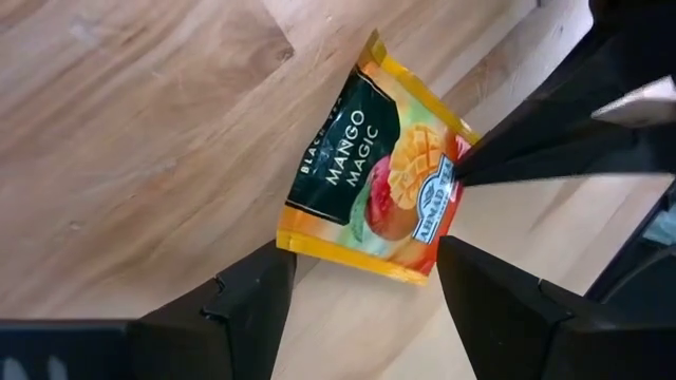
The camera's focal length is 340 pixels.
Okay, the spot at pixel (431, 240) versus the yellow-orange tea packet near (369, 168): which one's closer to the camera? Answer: yellow-orange tea packet near (369, 168)
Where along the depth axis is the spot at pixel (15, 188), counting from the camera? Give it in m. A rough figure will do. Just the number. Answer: 0.06
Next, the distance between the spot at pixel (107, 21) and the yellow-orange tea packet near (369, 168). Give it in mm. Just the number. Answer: 71
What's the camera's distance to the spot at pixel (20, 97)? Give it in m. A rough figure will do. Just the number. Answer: 0.06
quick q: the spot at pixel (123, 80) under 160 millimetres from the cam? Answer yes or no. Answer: Yes.
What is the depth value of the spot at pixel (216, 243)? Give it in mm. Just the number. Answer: 87
